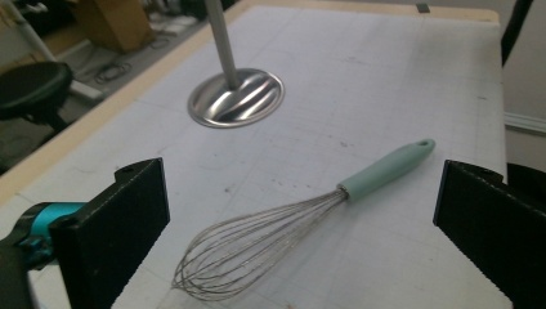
Would a gripper entering from the left border of the photo reach the pale green handle sooner than one entering from the right border? no
Wedging a spacer between the pale green handle and the whisk, should it be placed just right or left of the pale green handle in the image? left
